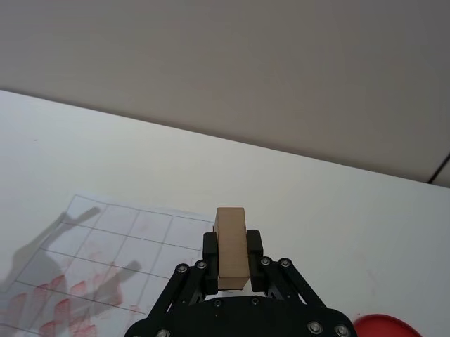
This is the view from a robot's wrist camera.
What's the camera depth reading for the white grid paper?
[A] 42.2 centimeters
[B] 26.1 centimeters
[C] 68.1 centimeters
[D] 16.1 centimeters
[B]
